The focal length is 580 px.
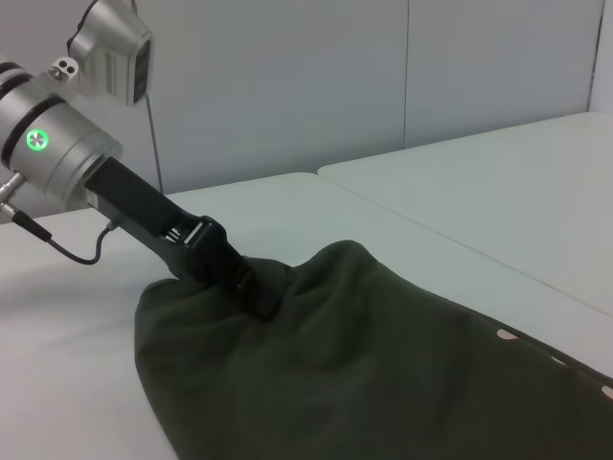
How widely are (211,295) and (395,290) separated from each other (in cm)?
15.2

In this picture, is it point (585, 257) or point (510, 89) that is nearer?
point (585, 257)

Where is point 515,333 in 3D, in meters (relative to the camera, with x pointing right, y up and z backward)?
(0.146, -0.073, -0.421)

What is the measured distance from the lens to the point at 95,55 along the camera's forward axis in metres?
0.473

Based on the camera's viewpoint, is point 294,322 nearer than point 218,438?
No

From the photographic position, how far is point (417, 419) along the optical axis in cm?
33.8

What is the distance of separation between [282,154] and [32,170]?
0.448 meters

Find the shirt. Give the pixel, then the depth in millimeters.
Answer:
(383, 384), 367 millimeters

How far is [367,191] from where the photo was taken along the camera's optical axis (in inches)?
29.19

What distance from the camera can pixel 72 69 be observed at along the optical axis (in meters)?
0.471

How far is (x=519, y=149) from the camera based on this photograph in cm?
88.5

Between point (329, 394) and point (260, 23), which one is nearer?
point (329, 394)

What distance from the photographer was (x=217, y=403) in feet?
1.166

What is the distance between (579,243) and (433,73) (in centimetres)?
44.0

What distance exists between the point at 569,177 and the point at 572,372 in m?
0.442

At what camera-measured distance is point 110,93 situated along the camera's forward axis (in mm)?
508

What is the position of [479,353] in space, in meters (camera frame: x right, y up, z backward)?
(0.113, -0.083, -0.396)

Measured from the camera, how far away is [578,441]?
1.035ft
